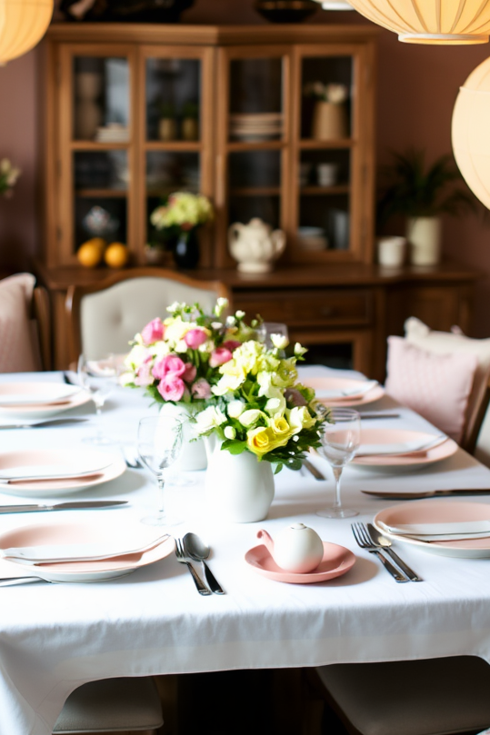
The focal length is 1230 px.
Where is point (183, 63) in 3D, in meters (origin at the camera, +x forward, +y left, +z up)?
(4.36, 0.22, 1.10)

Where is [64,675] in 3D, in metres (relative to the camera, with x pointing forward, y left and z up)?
(1.84, 0.26, -0.45)

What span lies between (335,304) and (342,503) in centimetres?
213

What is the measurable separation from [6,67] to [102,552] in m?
3.04

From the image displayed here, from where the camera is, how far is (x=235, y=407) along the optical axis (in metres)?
2.12

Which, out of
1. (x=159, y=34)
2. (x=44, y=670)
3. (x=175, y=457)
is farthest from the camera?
(x=159, y=34)

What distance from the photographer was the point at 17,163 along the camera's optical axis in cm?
465

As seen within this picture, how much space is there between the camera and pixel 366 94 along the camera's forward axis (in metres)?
4.45

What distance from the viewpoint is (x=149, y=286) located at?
371cm

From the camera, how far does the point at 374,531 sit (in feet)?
7.20

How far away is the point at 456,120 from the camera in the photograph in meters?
1.68

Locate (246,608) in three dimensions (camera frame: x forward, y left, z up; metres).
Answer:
(1.87, 0.00, -0.35)

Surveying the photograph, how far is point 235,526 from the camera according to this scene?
222 cm

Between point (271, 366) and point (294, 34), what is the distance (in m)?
2.55

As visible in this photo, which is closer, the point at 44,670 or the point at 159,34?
the point at 44,670

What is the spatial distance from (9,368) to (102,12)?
1.44m

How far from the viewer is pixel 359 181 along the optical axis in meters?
4.53

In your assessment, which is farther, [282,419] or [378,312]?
[378,312]

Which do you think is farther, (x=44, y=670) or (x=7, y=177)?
(x=7, y=177)

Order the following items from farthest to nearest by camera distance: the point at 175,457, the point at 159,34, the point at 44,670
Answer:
1. the point at 159,34
2. the point at 175,457
3. the point at 44,670

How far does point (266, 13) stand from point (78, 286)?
146 centimetres

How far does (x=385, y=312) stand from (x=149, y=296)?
1121 millimetres

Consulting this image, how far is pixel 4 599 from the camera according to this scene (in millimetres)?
1869
